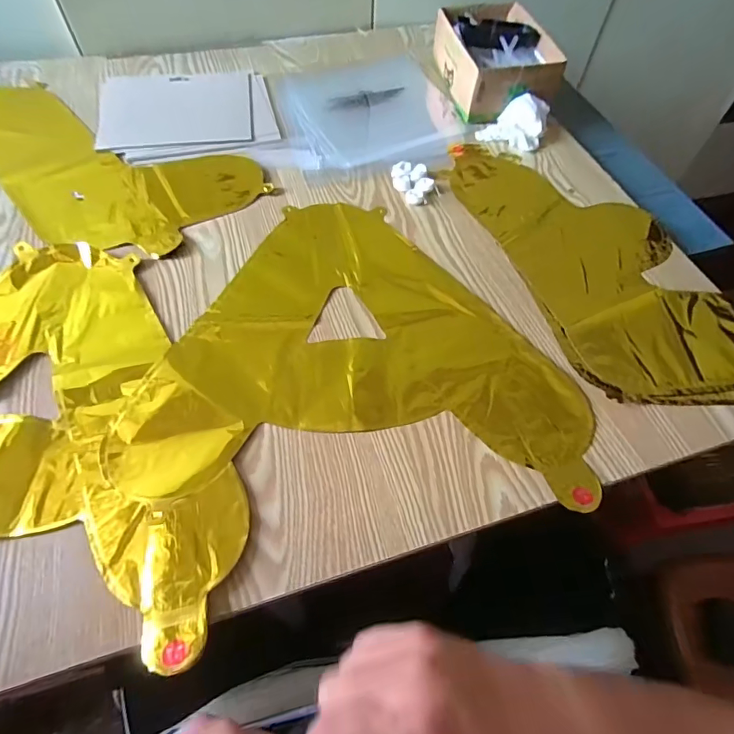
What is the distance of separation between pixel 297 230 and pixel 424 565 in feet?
1.472

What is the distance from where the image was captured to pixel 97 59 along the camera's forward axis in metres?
0.704

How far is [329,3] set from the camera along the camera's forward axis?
775 millimetres

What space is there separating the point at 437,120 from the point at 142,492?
60.5 centimetres

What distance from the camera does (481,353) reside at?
0.432m

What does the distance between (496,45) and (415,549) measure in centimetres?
67.1

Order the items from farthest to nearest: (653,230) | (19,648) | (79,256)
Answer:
1. (653,230)
2. (79,256)
3. (19,648)

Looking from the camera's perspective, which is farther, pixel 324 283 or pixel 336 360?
pixel 324 283

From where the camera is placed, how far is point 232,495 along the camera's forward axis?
35.3 centimetres

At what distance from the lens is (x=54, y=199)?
52.8cm

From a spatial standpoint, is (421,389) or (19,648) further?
(421,389)

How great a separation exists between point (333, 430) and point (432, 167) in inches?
14.88

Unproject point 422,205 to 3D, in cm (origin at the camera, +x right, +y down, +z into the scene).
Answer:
(6.5, -19.1, 54.6)

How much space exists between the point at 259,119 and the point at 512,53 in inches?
14.10

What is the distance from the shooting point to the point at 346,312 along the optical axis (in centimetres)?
45.8

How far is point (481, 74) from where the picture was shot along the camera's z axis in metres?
0.590

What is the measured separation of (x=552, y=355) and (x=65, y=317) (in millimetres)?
466

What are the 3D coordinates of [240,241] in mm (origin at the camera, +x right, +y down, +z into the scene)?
(-139, -139, 511)

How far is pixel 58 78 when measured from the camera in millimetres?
680

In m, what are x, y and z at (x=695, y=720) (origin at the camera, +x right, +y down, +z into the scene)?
(0.181, 0.195, 0.254)

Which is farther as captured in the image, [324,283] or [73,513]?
[324,283]

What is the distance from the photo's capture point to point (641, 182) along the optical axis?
2.133 feet

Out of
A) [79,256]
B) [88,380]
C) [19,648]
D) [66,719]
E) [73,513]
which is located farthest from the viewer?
[66,719]
